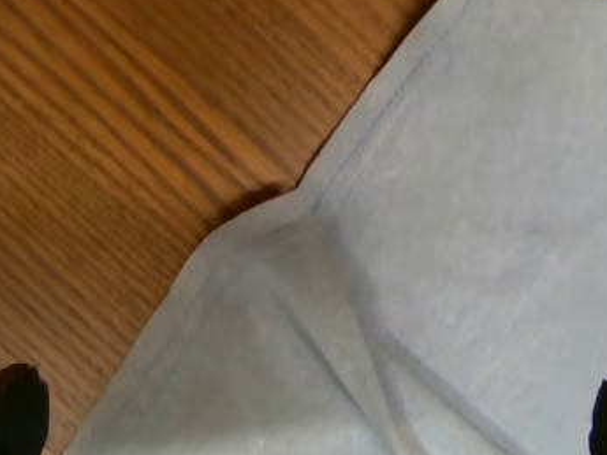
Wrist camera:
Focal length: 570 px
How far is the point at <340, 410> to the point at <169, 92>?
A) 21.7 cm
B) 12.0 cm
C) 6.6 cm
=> B) 12.0 cm
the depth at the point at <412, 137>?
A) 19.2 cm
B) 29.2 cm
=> A) 19.2 cm
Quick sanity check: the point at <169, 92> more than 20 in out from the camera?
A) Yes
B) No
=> B) No
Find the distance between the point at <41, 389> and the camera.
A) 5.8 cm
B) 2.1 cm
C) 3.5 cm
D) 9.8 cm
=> D) 9.8 cm
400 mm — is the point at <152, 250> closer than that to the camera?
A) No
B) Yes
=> B) Yes
